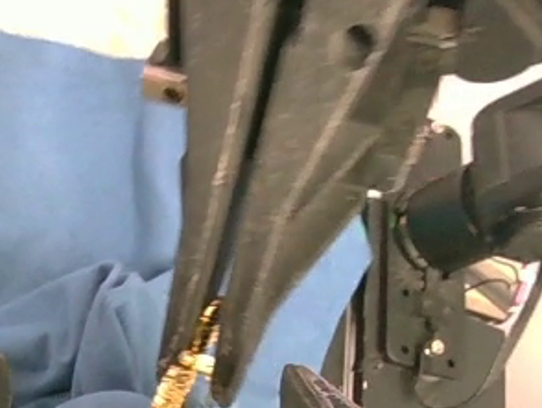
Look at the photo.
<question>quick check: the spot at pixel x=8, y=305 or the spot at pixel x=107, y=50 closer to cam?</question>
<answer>spot at pixel x=8, y=305</answer>
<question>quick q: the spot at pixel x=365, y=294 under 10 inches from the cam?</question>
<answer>No.</answer>
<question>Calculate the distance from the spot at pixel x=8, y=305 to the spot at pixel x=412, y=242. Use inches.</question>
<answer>11.0</answer>
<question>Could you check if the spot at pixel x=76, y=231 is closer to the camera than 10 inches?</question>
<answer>No.</answer>
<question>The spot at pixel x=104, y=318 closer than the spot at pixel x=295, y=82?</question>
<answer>No.</answer>
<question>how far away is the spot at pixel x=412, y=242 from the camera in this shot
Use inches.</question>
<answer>19.8</answer>
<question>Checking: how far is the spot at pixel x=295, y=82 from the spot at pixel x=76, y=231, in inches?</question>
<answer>10.5</answer>
